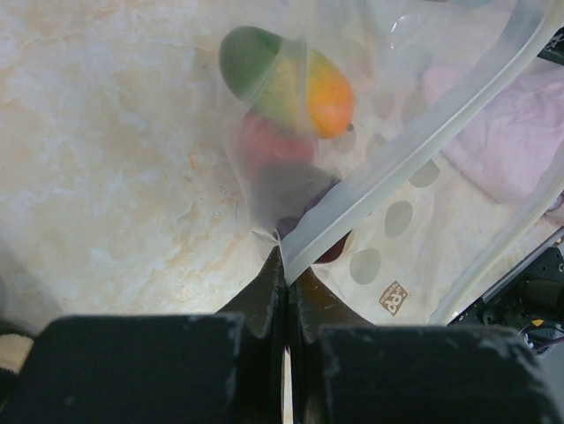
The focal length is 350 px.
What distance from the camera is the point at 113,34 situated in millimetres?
339

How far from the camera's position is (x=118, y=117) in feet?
1.117

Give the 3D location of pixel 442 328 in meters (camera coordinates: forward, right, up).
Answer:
(0.033, 0.016, -0.011)

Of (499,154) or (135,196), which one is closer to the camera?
(135,196)

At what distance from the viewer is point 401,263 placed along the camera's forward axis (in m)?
0.461

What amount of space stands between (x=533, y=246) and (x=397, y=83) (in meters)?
0.357

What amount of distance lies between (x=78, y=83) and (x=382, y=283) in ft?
1.343

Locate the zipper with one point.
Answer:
(415,151)

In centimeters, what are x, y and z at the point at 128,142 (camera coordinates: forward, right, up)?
(34.3, -15.3, 6.9)

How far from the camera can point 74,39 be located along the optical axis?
1.074 feet

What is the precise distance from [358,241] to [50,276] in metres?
0.334

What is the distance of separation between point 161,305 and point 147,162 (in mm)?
145

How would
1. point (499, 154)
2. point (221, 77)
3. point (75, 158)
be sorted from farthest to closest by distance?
point (499, 154)
point (221, 77)
point (75, 158)

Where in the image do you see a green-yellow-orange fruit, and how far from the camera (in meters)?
(282,80), 0.391 meters

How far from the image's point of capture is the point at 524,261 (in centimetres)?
53.8

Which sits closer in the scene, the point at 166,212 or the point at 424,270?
the point at 166,212

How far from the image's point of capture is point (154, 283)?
351mm

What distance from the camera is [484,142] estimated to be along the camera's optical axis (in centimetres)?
45.7

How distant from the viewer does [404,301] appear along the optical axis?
46.0 cm
